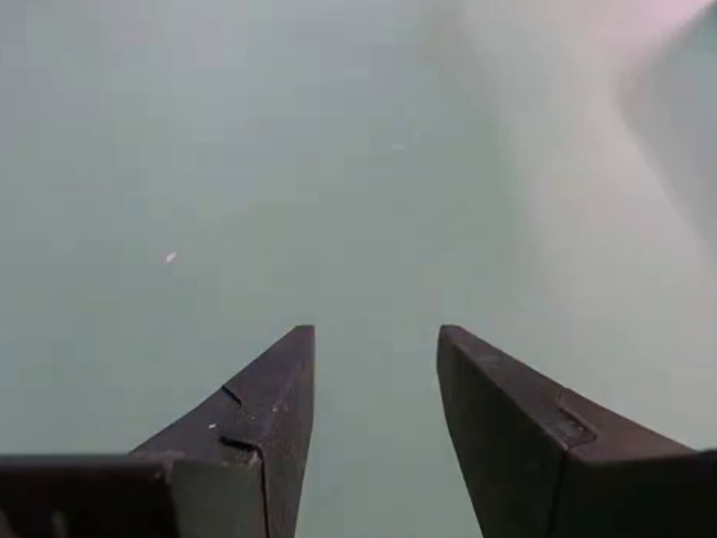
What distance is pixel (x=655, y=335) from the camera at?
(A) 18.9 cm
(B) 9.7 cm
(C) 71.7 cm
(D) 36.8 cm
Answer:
A
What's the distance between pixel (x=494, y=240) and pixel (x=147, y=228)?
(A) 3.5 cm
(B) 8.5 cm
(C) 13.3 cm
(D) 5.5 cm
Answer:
C
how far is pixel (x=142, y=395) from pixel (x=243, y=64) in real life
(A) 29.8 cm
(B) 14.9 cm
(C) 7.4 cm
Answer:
B
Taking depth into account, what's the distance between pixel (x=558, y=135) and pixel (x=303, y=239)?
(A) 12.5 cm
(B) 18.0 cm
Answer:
A
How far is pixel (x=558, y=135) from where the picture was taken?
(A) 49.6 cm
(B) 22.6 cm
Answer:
B
